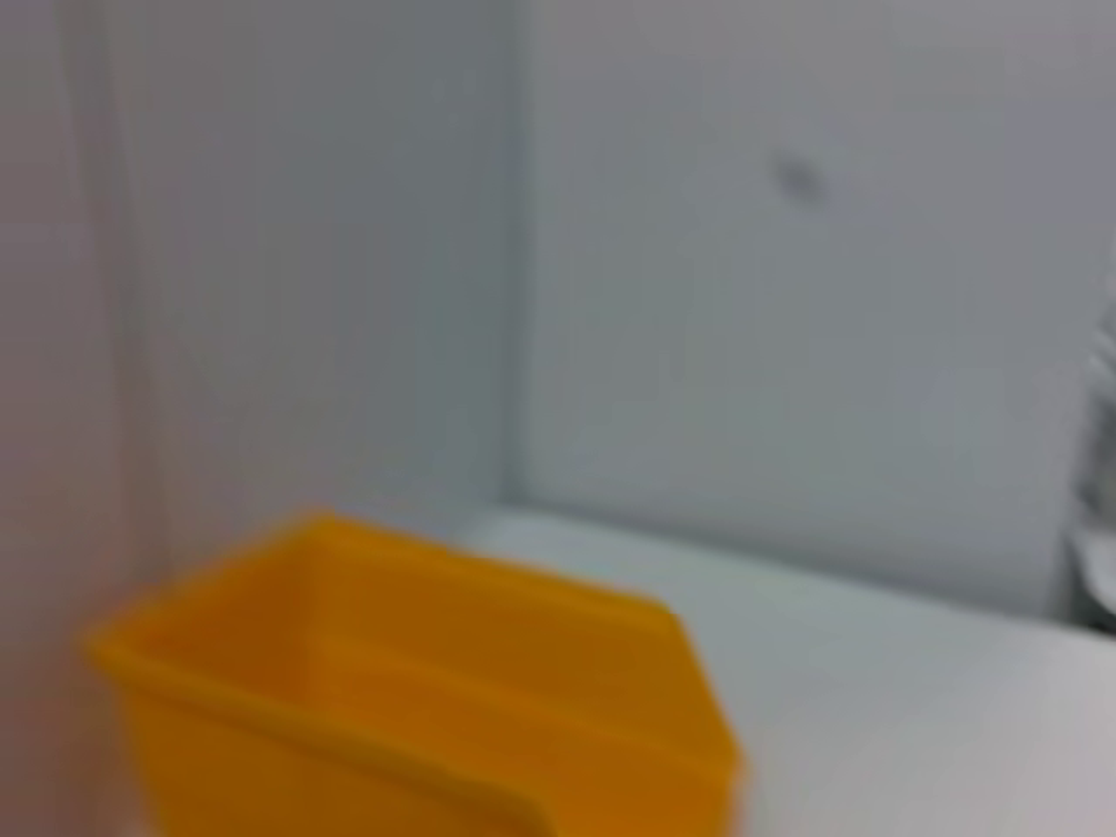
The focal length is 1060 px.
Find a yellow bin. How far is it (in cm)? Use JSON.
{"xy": [354, 680], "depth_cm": 51.7}
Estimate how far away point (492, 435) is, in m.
0.80
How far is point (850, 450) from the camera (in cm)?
77.8
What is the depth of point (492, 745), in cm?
49.1
